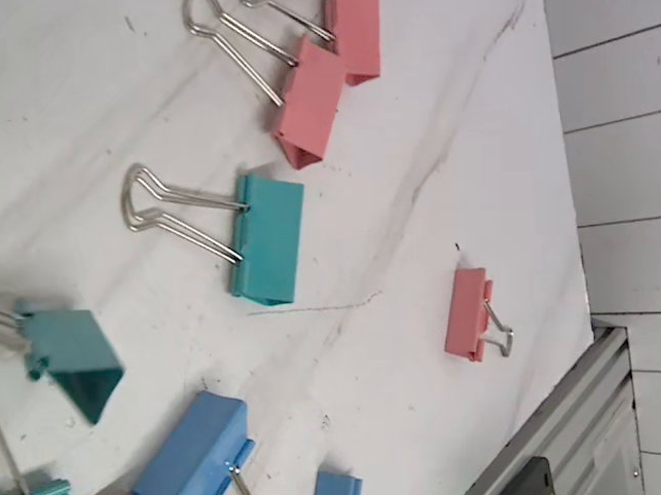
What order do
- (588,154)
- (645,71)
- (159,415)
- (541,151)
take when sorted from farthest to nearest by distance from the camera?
(588,154) → (645,71) → (541,151) → (159,415)

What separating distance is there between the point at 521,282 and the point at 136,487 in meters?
0.34

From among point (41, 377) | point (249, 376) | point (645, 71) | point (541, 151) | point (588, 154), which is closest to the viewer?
point (41, 377)

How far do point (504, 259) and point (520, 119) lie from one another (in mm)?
95

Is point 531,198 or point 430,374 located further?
point 531,198

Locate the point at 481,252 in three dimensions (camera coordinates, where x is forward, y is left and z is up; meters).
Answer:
(0.468, -0.099, -0.007)

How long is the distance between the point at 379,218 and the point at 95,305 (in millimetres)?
178

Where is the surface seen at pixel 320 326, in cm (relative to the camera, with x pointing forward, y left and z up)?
(34.2, 0.5, -3.8)

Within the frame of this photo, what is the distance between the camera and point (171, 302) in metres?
0.28

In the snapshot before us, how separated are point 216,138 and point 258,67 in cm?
4.0

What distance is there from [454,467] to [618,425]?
268 mm

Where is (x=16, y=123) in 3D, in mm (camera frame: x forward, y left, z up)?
(236, 103, 36)

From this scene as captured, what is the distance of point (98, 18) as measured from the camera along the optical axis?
265 mm

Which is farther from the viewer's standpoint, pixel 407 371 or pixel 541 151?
pixel 541 151

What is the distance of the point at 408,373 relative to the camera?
0.40m

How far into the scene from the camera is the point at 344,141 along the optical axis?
1.207 feet

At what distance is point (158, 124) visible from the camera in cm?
28.0

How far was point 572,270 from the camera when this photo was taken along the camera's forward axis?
57.8cm

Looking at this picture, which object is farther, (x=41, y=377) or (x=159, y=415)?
(x=159, y=415)

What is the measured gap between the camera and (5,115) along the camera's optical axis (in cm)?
23.4

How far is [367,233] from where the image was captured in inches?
14.79

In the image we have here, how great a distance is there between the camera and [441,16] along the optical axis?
1.455ft

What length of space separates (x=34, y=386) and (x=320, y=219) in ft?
0.54
